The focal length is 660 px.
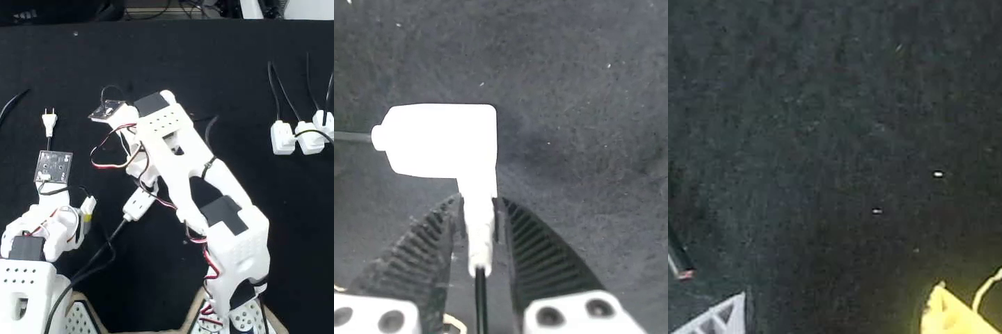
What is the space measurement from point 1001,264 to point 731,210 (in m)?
0.061

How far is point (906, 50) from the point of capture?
0.152m

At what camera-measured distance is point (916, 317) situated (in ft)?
0.470

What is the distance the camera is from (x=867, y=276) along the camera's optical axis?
14.4 cm

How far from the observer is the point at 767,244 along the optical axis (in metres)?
0.145

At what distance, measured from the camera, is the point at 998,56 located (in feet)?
0.499

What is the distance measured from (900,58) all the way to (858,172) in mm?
27

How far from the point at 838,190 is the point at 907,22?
4.1 centimetres

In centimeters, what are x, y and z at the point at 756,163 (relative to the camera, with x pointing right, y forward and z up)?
(-1.7, 14.7, 0.1)

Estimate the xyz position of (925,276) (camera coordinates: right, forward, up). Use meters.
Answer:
(0.020, 0.145, -0.024)

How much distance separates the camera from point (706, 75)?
15.0 cm

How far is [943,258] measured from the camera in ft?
0.476

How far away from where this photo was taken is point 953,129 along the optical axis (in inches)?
5.88

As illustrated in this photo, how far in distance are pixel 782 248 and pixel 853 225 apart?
17 millimetres

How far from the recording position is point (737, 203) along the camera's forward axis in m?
0.146

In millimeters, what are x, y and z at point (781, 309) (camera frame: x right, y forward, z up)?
(-12, 143, -31)

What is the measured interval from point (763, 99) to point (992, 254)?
6.1 cm

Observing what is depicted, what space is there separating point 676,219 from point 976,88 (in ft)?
0.239
